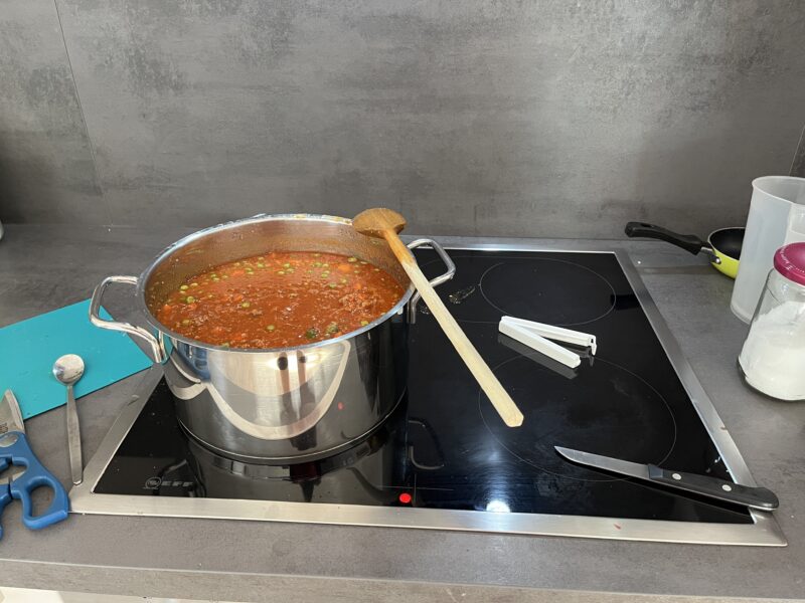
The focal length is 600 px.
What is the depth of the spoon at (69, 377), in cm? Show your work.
Opposite edges: (73, 354), (73, 485)
Physical size parallel to the image plane ≈ 13.1 cm
Size in pixels = 485 - 354 = 131 px
Distance = focal length * physical size / size in pixels = 600 * 13.1 / 131 = 60.0 cm
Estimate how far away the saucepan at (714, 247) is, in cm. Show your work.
Opposite edges: (624, 232), (740, 253)
Physical size parallel to the image plane ≈ 16.8 cm
Size in pixels = sqrt((740 - 624)^2 + (253 - 232)^2) = 118 px
Distance = focal length * physical size / size in pixels = 600 * 16.8 / 118 = 85.4 cm
